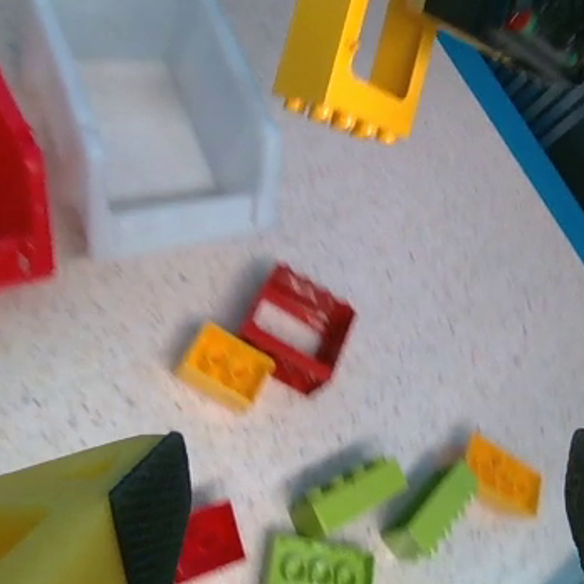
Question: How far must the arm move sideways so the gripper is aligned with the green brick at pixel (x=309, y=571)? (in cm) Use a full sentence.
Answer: Centering the tool tip on the green brick at pixel (x=309, y=571) calls for a sideways translation of 3.8 cm to the left.

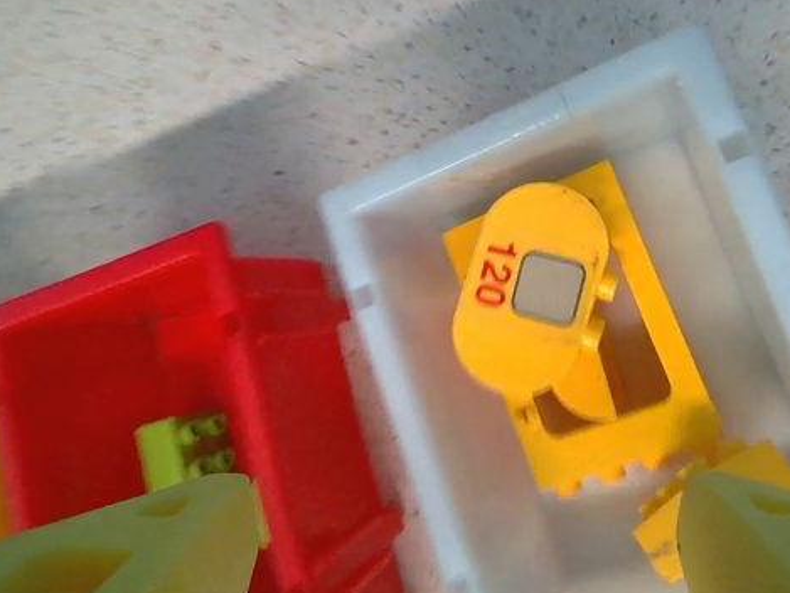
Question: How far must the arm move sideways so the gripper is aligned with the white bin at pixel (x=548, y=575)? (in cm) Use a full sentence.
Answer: Centering the tool tip on the white bin at pixel (x=548, y=575) calls for a sideways translation of 3.2 cm to the right.

